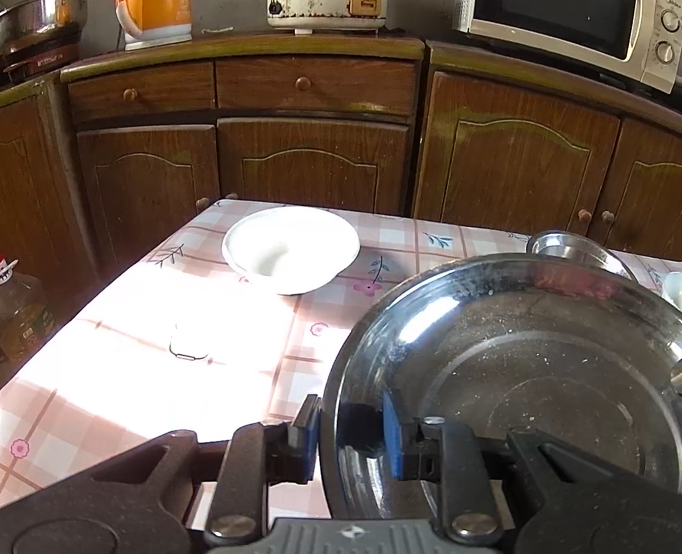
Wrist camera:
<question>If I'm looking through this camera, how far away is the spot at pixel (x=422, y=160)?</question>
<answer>0.740 metres.</answer>
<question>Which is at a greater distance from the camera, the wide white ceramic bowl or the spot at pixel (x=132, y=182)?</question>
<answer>The spot at pixel (x=132, y=182).</answer>
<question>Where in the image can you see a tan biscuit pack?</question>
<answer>Not found.</answer>
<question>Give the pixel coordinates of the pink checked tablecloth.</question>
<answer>(x=137, y=363)</answer>
